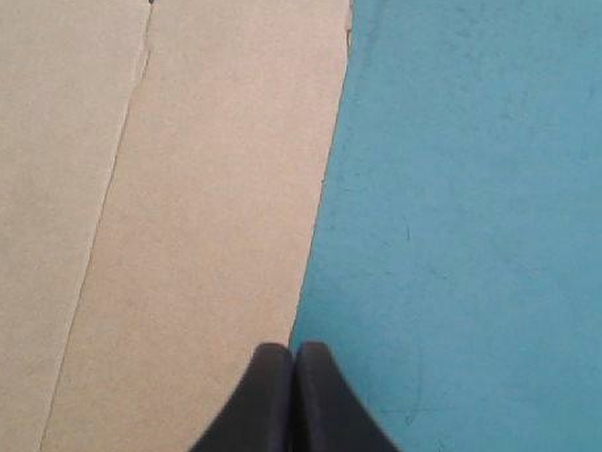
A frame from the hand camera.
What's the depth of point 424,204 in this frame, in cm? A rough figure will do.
31cm
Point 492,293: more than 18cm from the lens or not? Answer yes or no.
yes
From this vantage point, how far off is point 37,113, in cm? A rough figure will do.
31cm
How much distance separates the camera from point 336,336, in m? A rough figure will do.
0.30m
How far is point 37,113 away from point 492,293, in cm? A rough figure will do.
23cm
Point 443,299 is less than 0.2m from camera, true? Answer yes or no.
no
